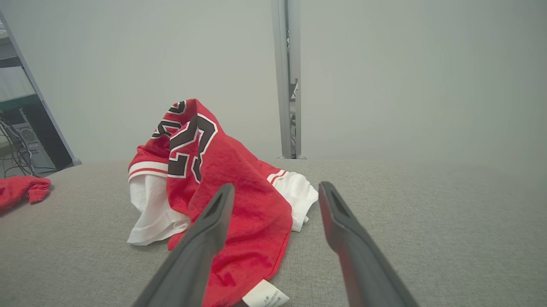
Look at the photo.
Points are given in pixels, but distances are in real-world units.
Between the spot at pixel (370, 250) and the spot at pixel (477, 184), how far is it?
The real-world distance between the spot at pixel (477, 184) and the spot at pixel (370, 250) is approximately 38.7 cm.
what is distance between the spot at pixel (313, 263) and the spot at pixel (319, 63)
The Euclidean distance from the spot at pixel (313, 263) to the spot at pixel (319, 63) measures 57.1 cm.
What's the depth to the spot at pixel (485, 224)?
The spot at pixel (485, 224) appears at a camera distance of 24.3 cm.
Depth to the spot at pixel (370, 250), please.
Measured from the camera, the spot at pixel (370, 250) is 6.7 cm away.
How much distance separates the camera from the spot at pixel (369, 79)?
The depth of the spot at pixel (369, 79) is 59.7 cm.
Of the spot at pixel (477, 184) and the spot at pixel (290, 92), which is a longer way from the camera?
Given the spot at pixel (477, 184) and the spot at pixel (290, 92), the farther one from the lens is the spot at pixel (290, 92).
